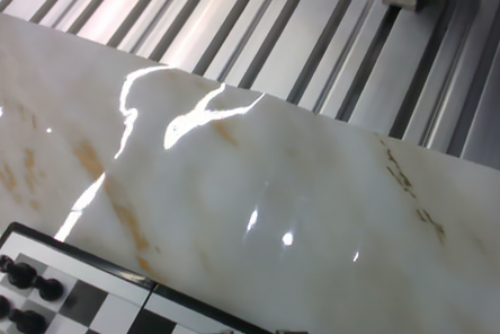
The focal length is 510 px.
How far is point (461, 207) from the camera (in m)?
0.328
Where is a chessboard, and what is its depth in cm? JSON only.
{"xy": [117, 317], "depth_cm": 29.7}
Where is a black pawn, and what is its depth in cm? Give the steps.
Location: (29, 321)
Opposite edges: (10, 313), (44, 330)
Size in the image = √((44 − 10)² + (330 − 313)²) = 38 px
Actual size ≈ 2.1 cm
Distance = focal length × actual size ÷ size in the image = 510 × 2.1 ÷ 38 = 28.2 cm
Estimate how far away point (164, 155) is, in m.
0.363
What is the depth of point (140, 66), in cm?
40.3
